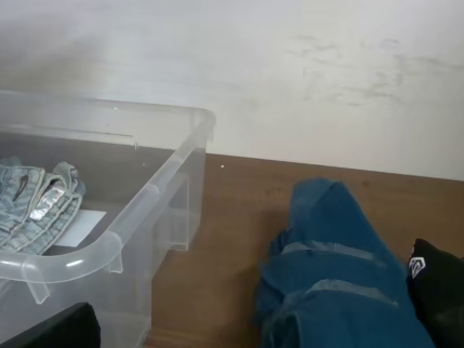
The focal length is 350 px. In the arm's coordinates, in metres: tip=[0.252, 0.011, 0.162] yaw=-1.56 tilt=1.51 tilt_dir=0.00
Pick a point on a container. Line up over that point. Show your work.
Container: pixel (132, 145)
Where the gripper would land: below the image
Error right in the image ≈ -0.156 m
Error up in the image ≈ 0.332 m
Image right, in the arm's axes = (cos(yaw), sin(yaw)) = (cos(-1.56), sin(-1.56)) = (0.011, -1.000)
Image up, in the arm's axes = (-sin(yaw), cos(yaw)) = (1.000, 0.011)
Move = error right × image right + error up × image up = -0.156 × (0.011, -1.000) + 0.332 × (1.000, 0.011) = (0.330, 0.160) m
Target = tip + move = (0.252, 0.011) + (0.330, 0.160) = (0.582, 0.171) m
Length of the move = √(0.330² + 0.160²) = 0.367 m
Lined up before the move (within 0.02 m)? 0.367 ≥ 0.02, so no
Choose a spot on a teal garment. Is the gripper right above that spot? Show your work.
Teal garment: pixel (346, 339)
Where the gripper would land: below the image
Error right in the image ≈ 0.053 m
Error up in the image ≈ 0.069 m
Image right, in the arm's axes = (cos(yaw), sin(yaw)) = (cos(-1.56), sin(-1.56)) = (0.011, -1.000)
Image up, in the arm's axes = (-sin(yaw), cos(yaw)) = (1.000, 0.011)
Move = error right × image right + error up × image up = 0.053 × (0.011, -1.000) + 0.069 × (1.000, 0.011) = (0.070, -0.052) m
Target = tip + move = (0.252, 0.011) + (0.070, -0.052) = (0.322, -0.041) m
Length of the move = √(0.070² + (-0.052)²) = 0.087 m
Lined up (within 0.02 m)? 0.087 ≥ 0.02, so no
